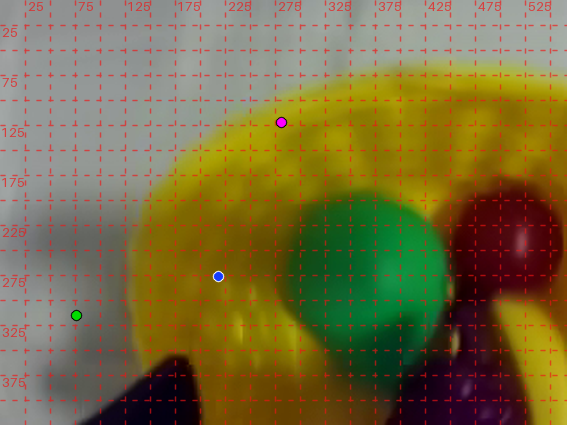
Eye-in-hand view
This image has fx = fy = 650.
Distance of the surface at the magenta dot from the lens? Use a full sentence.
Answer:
The camera is separated from the surface at the magenta dot by 23.9 cm.
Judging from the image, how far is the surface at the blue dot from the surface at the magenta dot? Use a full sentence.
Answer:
As the crow flies, the surface at the blue dot to the surface at the magenta dot is 7.7 cm.
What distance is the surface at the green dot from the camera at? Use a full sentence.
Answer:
The range from the camera to the surface at the green dot is 36.8 cm.
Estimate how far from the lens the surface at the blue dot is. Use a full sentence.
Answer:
The surface at the blue dot lies at roughly 27.8 cm from the camera.
